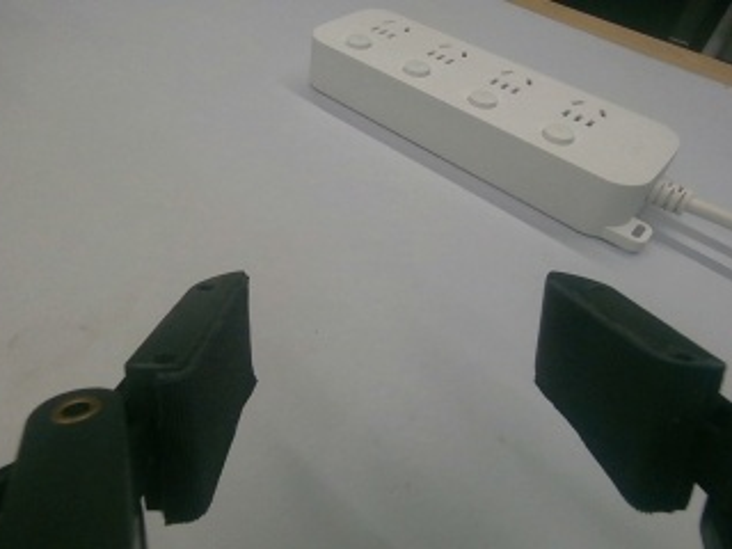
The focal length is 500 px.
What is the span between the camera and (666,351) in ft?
0.240

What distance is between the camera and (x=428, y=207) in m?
0.241

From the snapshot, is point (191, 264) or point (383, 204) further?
point (383, 204)

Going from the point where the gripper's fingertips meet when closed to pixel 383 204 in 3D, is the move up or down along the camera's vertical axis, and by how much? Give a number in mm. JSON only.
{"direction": "up", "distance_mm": 40}

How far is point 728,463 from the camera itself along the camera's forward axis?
2.57 inches

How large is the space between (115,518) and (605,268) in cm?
22.3

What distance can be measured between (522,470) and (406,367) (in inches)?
1.95

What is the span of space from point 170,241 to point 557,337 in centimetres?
16.6

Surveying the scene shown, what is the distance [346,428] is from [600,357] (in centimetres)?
9.6

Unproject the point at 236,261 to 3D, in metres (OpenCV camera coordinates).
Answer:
(-0.054, -0.005, 0.204)

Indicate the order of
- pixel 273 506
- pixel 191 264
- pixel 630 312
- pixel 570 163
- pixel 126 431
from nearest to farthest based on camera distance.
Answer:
pixel 126 431, pixel 630 312, pixel 273 506, pixel 191 264, pixel 570 163

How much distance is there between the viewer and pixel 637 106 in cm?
32.9

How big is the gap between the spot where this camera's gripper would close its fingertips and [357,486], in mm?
68

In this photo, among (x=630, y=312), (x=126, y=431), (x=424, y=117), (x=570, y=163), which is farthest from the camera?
(x=424, y=117)

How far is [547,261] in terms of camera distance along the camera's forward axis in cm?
22.4

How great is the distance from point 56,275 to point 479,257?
17.5 cm

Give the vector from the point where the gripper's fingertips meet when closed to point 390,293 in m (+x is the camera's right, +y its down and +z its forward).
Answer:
(0.007, 0.001, 0.089)

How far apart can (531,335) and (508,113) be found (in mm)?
113

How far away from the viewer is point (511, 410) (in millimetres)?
173

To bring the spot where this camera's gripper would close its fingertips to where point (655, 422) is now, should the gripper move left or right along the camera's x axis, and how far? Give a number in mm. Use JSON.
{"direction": "right", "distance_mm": 39}

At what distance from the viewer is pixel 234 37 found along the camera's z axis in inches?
13.51

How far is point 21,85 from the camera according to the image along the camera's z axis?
278 mm

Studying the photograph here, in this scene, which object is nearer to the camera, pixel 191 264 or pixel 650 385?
pixel 650 385

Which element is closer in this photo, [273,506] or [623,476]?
[623,476]

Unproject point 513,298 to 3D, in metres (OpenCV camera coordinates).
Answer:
(0.060, 0.010, 0.208)

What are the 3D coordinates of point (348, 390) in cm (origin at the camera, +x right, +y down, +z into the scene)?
(-0.6, 4.0, 17.1)

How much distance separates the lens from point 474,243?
0.228m
